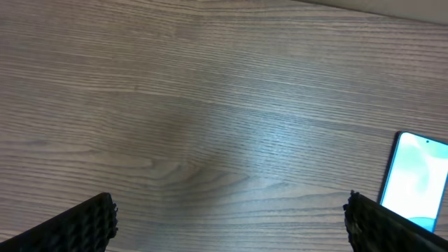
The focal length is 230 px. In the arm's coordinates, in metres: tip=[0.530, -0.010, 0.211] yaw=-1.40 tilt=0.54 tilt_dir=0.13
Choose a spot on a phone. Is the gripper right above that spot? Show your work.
Phone: pixel (414, 183)
Spot straight below the gripper: (219, 163)
Gap right in the picture ≈ 0.261 m
Gap up in the picture ≈ -0.022 m
Picture right, in the arm's axes = (cos(yaw), sin(yaw)) = (cos(-1.40), sin(-1.40)) = (0.170, -0.985)
Picture up, in the arm's axes = (-sin(yaw), cos(yaw)) = (0.985, 0.170)
Move = gap right × picture right + gap up × picture up = 0.261 × (0.170, -0.985) + (-0.022) × (0.985, 0.170) = (0.023, -0.261) m
Goal = tip + move = (0.530, -0.010) + (0.023, -0.261) = (0.553, -0.271) m
Distance to move = √(0.023² + (-0.261)²) = 0.262 m
Lined up (within 0.02 m)? 0.262 ≥ 0.02, so no
